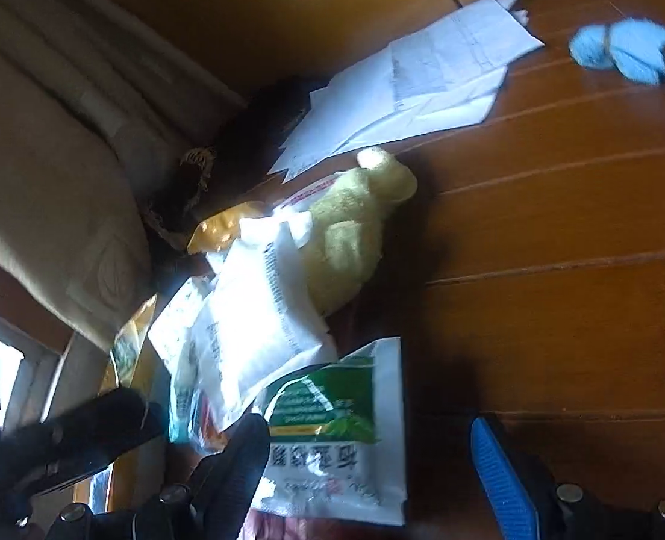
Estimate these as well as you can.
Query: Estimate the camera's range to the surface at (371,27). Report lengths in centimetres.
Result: 44.5 cm
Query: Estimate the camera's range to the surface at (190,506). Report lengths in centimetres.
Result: 6.7 cm
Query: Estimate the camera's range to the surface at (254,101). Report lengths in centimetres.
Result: 59.4 cm
